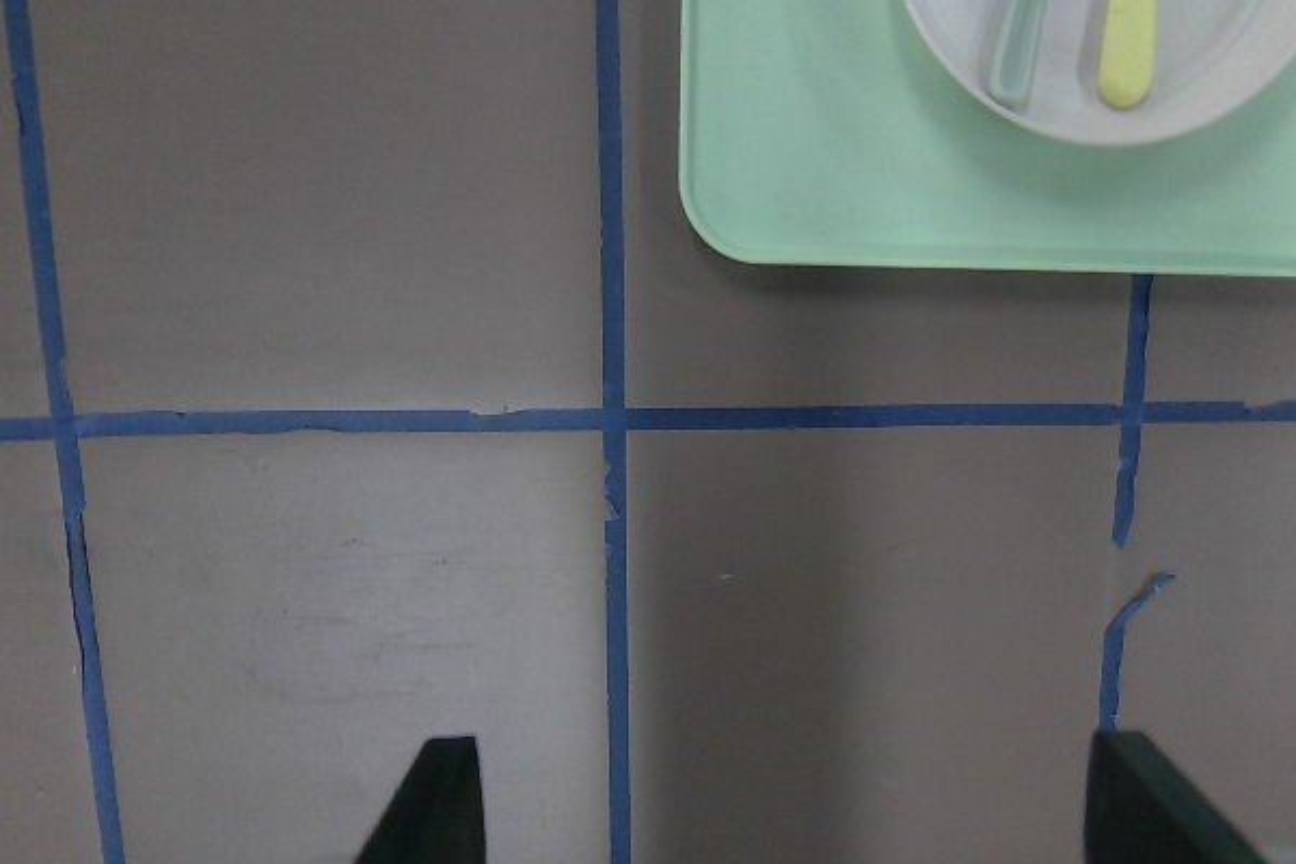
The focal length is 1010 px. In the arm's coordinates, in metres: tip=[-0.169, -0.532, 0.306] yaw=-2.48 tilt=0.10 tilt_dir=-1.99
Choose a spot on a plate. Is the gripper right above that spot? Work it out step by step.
Plate: at (1221, 48)
Going straight down, the gripper lands at: (693, 494)
Gap right in the image ≈ 0.226 m
Gap up in the image ≈ 0.186 m
Image right, in the arm's axes = (cos(yaw), sin(yaw)) = (cos(-2.48), sin(-2.48)) = (-0.789, -0.614)
Image up, in the arm's axes = (-sin(yaw), cos(yaw)) = (0.614, -0.789)
Move = gap right * image right + gap up * image up = 0.226 * (-0.789, -0.614) + 0.186 * (0.614, -0.789) = (-0.064, -0.286) m
Target = tip + move = (-0.169, -0.532) + (-0.064, -0.286) = (-0.233, -0.818) m
Length of the move = sqrt((-0.064)^2 + (-0.286)^2) = 0.293 m
Lined up (within 0.02 m)? 0.293 >= 0.02, so no
